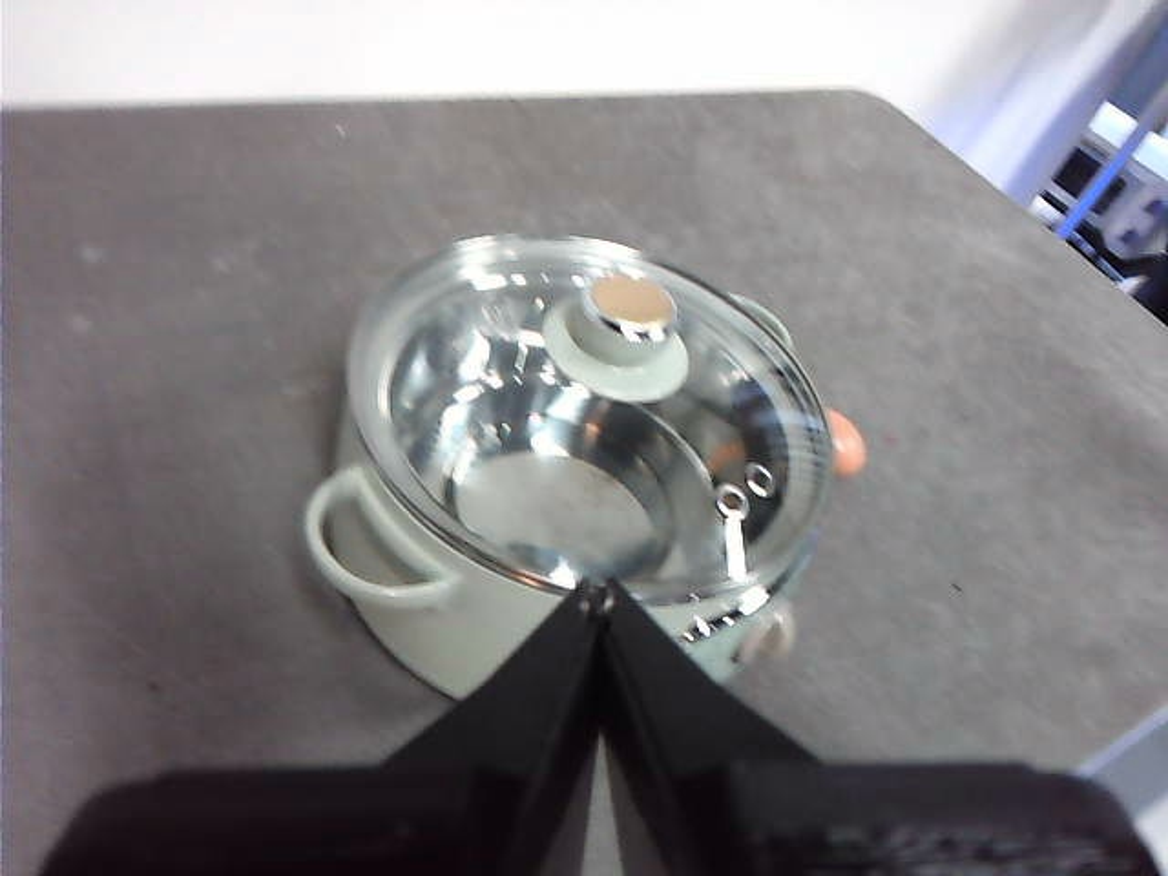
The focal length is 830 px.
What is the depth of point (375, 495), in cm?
34.1
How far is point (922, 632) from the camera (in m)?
0.53
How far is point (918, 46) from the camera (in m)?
1.16
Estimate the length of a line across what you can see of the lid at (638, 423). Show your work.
True size ≈ 23.4 cm
Edges: (349, 382), (829, 450)
Size in the image = sqrt((829 - 349)^2 + (450 - 382)^2) = 485 px
